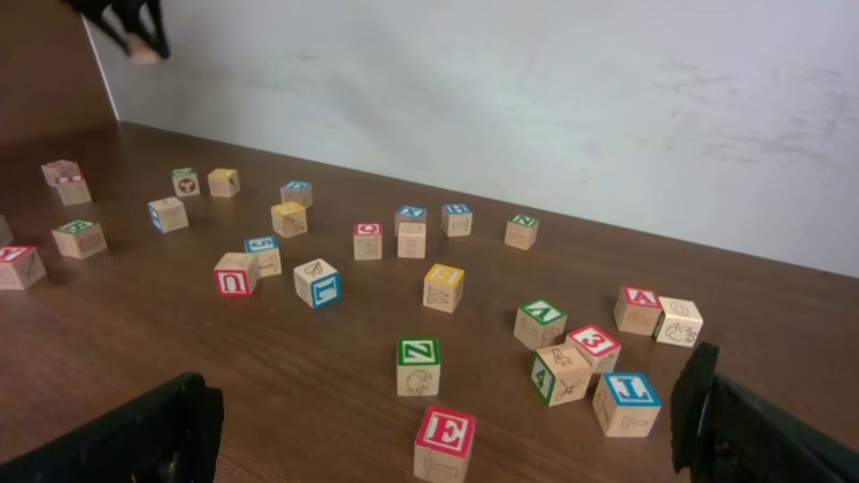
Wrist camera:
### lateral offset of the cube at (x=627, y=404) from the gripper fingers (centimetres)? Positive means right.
13.1

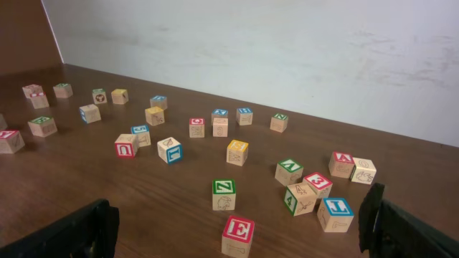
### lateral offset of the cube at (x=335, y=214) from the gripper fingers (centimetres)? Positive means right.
13.1

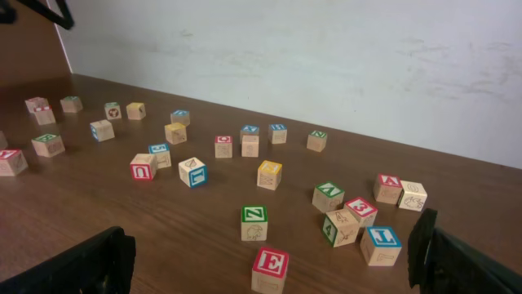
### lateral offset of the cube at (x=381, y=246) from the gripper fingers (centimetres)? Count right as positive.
13.1

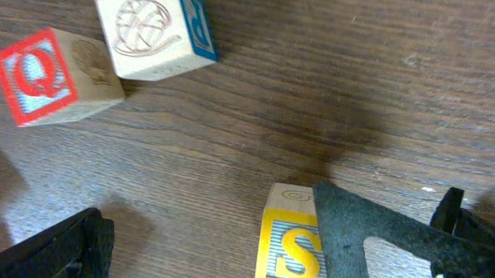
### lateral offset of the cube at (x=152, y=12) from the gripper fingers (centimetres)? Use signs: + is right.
-3.7

